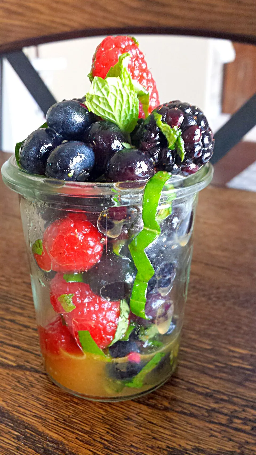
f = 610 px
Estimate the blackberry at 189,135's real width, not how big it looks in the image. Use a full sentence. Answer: The blackberry at 189,135 is roughly 2.3 centimeters across.
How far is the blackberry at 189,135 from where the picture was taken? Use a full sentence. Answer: Measured from the camera, the blackberry at 189,135 is 19.6 centimeters away.
